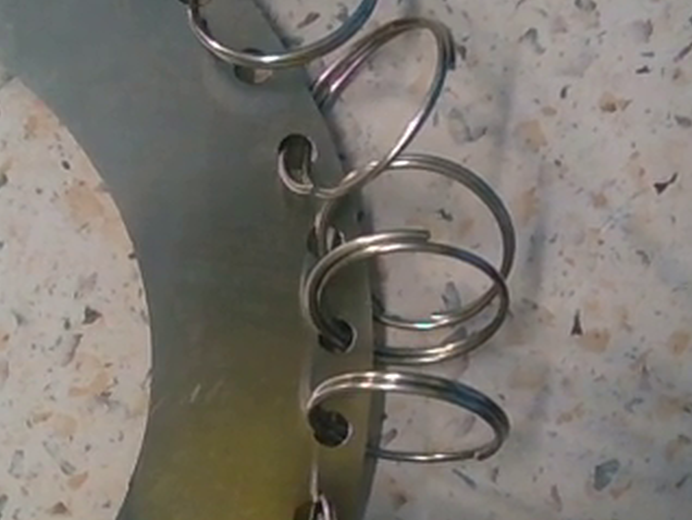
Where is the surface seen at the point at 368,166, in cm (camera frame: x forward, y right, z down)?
(10.7, 0.3, -1.2)

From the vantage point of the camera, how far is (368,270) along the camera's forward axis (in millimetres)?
107

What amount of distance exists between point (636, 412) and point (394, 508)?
3.4cm

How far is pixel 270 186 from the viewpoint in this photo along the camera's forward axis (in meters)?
0.106

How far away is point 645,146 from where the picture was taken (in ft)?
0.366

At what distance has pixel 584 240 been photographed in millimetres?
111

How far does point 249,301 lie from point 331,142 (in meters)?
0.022

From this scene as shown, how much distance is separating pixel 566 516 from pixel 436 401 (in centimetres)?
2.3

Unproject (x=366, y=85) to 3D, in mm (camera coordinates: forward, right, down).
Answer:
(107, 3, -22)

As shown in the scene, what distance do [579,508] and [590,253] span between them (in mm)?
33

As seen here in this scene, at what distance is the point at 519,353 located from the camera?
0.110 m

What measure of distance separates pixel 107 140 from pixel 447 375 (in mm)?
51

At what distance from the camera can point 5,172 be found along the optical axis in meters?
0.102

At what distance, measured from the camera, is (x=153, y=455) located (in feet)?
0.341

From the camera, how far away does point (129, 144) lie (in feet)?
0.340

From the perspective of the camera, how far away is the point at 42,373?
103 mm

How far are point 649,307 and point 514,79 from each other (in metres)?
0.034

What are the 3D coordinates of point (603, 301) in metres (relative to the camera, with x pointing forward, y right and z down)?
(0.111, 0.033, 0.005)
